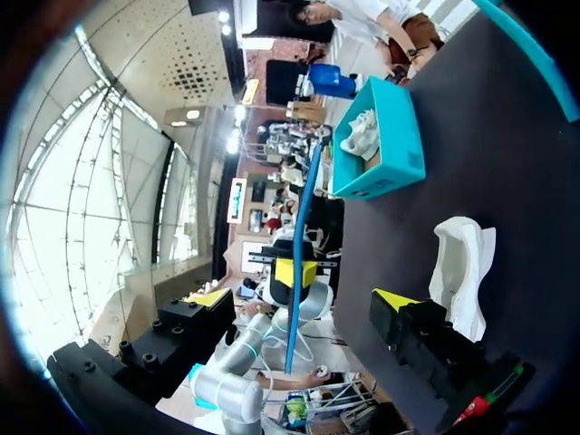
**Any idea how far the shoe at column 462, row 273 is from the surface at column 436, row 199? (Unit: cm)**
21cm.

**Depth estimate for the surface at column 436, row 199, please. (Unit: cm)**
36cm.

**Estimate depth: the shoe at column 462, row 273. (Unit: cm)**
22cm.

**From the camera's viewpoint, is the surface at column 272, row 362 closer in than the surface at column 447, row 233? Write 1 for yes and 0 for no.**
0

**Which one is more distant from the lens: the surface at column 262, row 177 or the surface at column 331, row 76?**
The surface at column 262, row 177.

